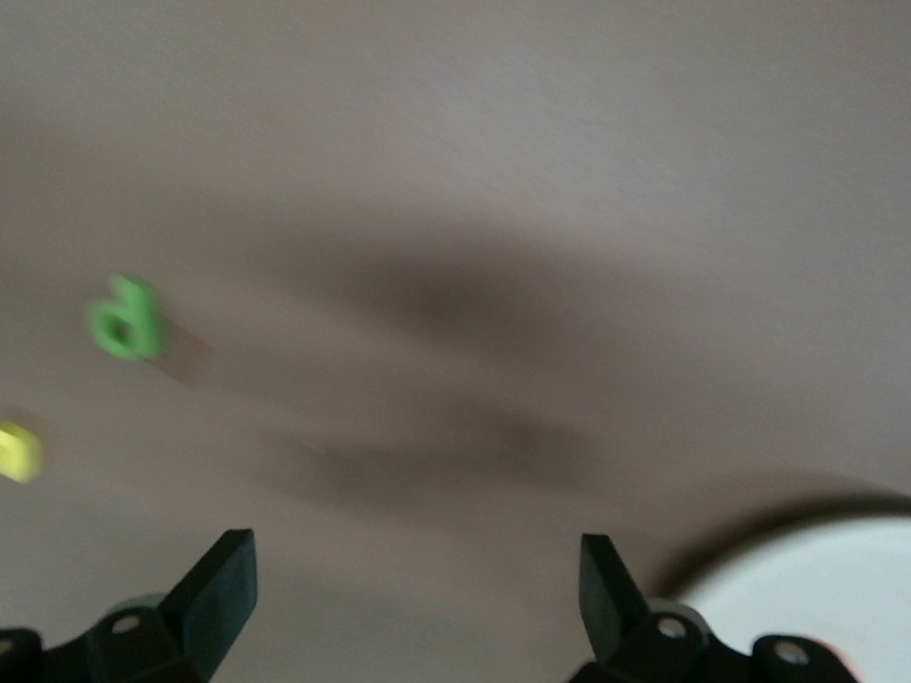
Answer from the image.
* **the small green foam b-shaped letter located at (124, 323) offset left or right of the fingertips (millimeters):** left: 133
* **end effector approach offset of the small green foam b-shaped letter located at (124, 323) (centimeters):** 8.1
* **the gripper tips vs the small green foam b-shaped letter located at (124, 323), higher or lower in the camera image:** lower
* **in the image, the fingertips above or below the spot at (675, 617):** above
